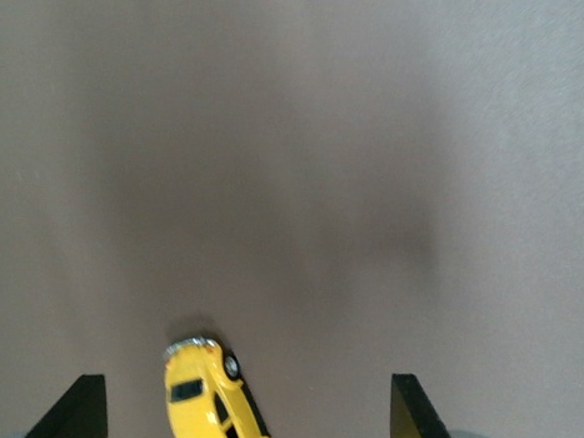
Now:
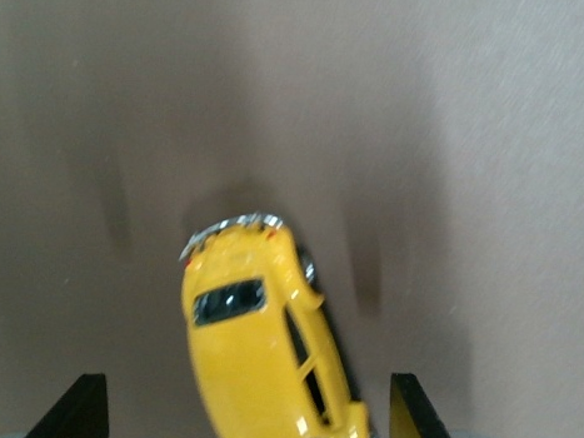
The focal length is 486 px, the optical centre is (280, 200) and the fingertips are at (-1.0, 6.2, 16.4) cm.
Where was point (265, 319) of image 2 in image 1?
[204, 401]
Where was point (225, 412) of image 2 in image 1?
out of view
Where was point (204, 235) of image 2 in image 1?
[175, 348]
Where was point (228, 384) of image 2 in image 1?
[187, 435]
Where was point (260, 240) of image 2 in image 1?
[203, 355]
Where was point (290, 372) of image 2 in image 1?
[217, 428]
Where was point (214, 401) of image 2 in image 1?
out of view
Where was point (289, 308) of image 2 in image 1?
[217, 393]
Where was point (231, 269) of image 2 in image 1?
[188, 373]
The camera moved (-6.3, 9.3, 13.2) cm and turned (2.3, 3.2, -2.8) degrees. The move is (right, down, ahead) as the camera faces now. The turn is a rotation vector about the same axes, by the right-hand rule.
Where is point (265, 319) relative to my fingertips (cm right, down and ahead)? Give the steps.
Match in image 1: (204, 401)
Lens distortion: small
With the camera's turn undone = (204, 401) rotated by (-2.3, -3.2, 2.8) degrees = (164, 422)
Shift in y = 422 - 319 = 103 px
Pixels from centre = 422 - 200 = 222 px
Depth = (focal length × move down - pixels from centre × move ahead) / shift = (486 × 9.3 - 222 × 13.2) / 103 = (4519.8 - 2930.4) / 103 = 1589.4 / 103 = 15.4 cm
Right of the camera = (x - centre x) × depth / focal length = (265 - 280) × 15.4 / 486 = -0.5 cm
Down from the camera = (y - centre y) × depth / focal length = (319 - 200) × 15.4 / 486 = 3.8 cm
From the fingertips = (right, down, depth) - fingertips = (-0.5, 3.8, 15.4) - (-1.0, 6.2, 16.4) = (0.5, -2.4, -1.0) cm
Would the fingertips close on that exact spot? no
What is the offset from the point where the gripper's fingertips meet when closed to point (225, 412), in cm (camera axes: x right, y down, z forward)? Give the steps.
Match in image 1: out of view, so can't triangulate
Estimated depth ≈ 15.7 cm
Right of the camera = (x - centre x) × depth / focal length = (225 - 280) × 15.7 / 486 = -1.8 cm
Down from the camera = (y - centre y) × depth / focal length = (412 - 200) × 15.7 / 486 = 6.8 cm
From the fingertips = (right, down, depth) - fingertips = (-1.8, 6.8, 15.7) - (-1.0, 6.2, 16.4) = (-0.8, 0.6, -0.7) cm
Would the fingertips close on that exact spot? yes
